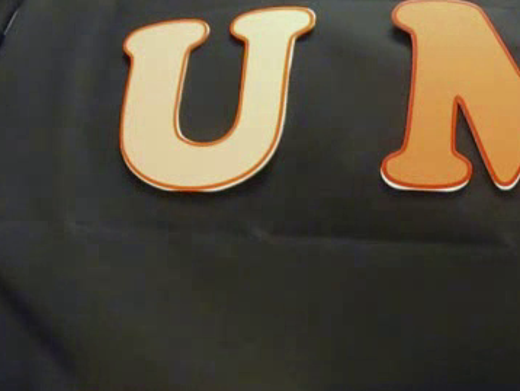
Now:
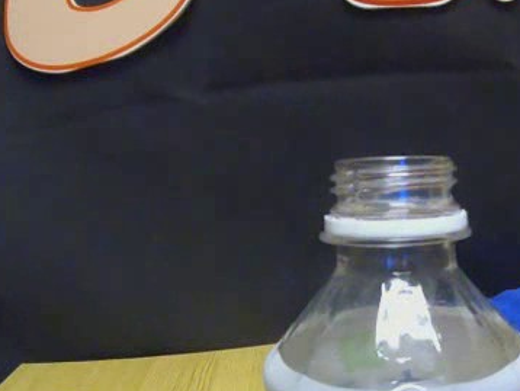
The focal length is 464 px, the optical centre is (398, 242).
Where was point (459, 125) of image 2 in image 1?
[461, 282]
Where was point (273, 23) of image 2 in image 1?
[337, 189]
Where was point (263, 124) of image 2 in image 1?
[317, 264]
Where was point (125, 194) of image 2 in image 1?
[200, 296]
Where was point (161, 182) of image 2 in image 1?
[231, 293]
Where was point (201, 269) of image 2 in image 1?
[248, 363]
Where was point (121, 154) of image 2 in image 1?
[202, 266]
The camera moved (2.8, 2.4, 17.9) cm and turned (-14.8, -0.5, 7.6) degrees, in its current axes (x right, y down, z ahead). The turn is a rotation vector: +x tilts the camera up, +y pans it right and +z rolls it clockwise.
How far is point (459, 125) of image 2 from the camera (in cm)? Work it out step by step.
In image 1: (461, 282)
Lens distortion: too large to triangulate
Estimated depth ≈ 48.9 cm
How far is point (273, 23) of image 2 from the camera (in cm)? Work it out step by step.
In image 1: (337, 189)
Lens distortion: too large to triangulate
Estimated depth ≈ 41.9 cm
